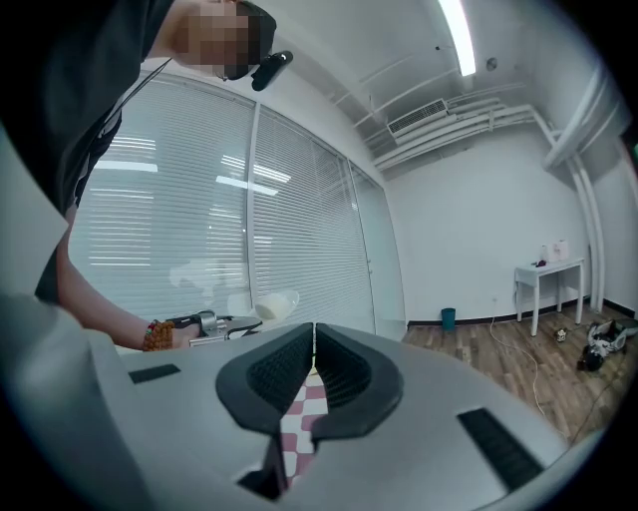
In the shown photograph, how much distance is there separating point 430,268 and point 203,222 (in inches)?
105.36

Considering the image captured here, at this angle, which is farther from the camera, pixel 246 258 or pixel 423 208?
pixel 423 208

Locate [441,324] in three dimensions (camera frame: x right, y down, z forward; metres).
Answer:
(1.910, 1.125, 1.836)

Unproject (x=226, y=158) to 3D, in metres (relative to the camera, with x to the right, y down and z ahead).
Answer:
(-0.476, -0.491, 0.636)

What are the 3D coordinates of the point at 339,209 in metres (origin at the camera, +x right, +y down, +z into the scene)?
(0.177, -0.371, 1.245)

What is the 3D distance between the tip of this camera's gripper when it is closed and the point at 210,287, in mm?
597

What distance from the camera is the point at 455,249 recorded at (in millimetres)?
1782

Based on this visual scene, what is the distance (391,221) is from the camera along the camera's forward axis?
225.0cm

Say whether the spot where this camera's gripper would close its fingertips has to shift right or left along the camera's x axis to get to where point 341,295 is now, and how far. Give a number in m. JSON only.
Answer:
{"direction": "right", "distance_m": 0.172}

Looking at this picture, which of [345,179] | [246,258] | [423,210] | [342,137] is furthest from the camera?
[423,210]

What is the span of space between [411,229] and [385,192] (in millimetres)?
761

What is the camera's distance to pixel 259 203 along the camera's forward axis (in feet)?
2.41

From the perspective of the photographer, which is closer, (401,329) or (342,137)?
(342,137)

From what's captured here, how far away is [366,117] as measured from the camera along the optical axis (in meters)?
1.60

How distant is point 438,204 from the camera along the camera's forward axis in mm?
1945

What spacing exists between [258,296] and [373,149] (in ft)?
9.74

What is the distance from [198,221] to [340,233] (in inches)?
37.19

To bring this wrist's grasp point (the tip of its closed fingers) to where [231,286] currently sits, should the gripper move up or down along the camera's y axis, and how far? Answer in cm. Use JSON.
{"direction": "down", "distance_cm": 9.2}

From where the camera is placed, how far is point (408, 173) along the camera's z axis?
7.417ft

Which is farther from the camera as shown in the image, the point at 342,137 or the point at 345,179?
the point at 342,137

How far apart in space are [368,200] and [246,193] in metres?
1.47

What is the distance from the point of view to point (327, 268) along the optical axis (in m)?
1.00

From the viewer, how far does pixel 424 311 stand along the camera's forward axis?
2026mm

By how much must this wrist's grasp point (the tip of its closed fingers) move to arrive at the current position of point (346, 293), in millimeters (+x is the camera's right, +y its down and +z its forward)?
(216, 256, 993)

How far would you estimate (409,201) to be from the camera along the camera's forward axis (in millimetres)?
2246

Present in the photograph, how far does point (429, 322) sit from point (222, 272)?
276.4 cm

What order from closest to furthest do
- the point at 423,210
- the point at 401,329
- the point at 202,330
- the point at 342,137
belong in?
the point at 202,330 < the point at 342,137 < the point at 401,329 < the point at 423,210
